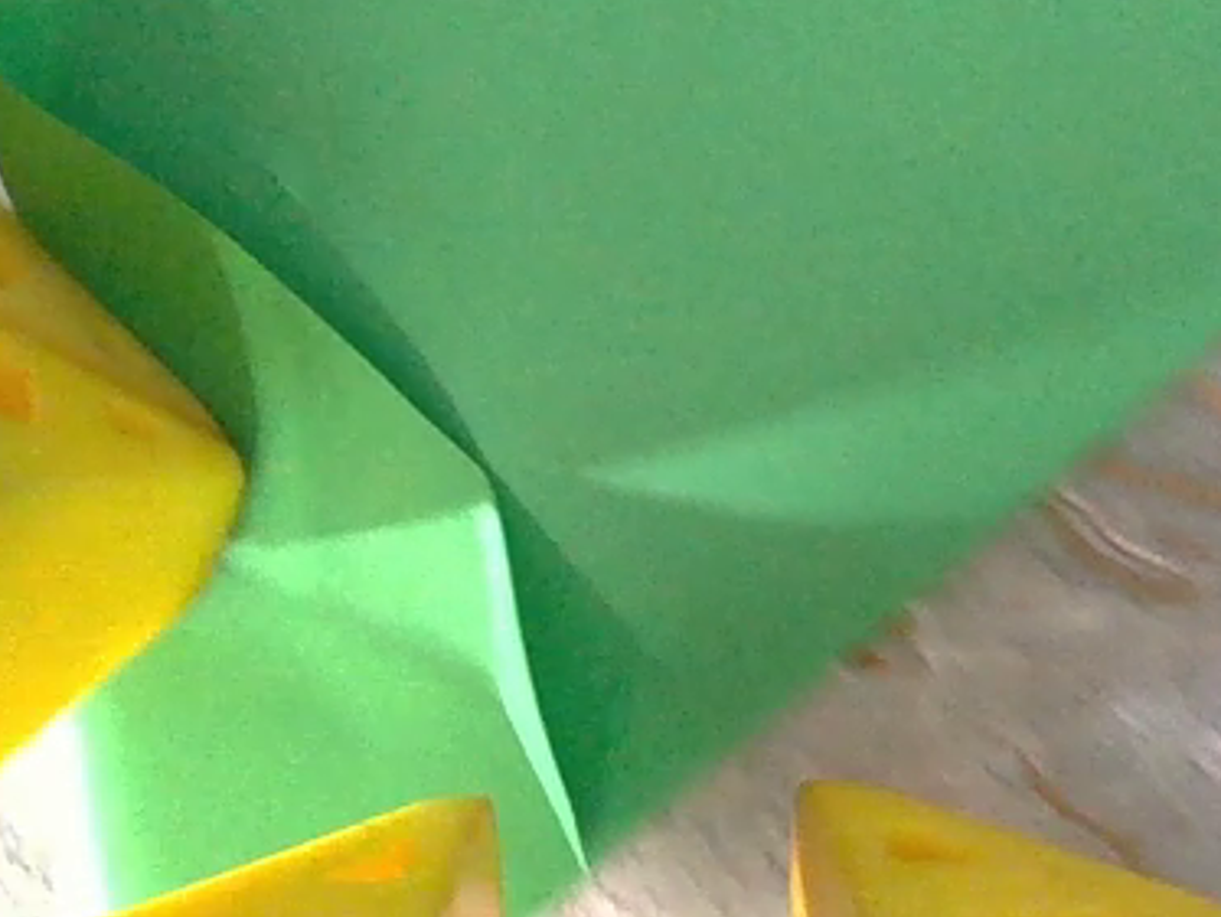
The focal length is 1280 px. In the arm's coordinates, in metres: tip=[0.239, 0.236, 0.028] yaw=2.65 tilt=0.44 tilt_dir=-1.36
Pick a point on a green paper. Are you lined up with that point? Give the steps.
Green paper: pixel (778, 40)
Going straight down, the gripper lands at: (694, 777)
Error right in the picture ≈ 0.008 m
Error up in the picture ≈ 0.059 m
Picture right, in the arm's axes = (cos(yaw), sin(yaw)) = (cos(2.65), sin(2.65)) = (-0.882, 0.472)
Picture up, in the arm's axes = (-sin(yaw), cos(yaw)) = (-0.472, -0.882)
Move = error right × picture right + error up × picture up = 0.008 × (-0.882, 0.472) + 0.059 × (-0.472, -0.882) = (-0.035, -0.048) m
Goal = tip + move = (0.239, 0.236) + (-0.035, -0.048) = (0.204, 0.188) m
Length of the move = √((-0.035)² + (-0.048)²) = 0.059 m
Lined up (within 0.02 m)? 0.059 ≥ 0.02, so no
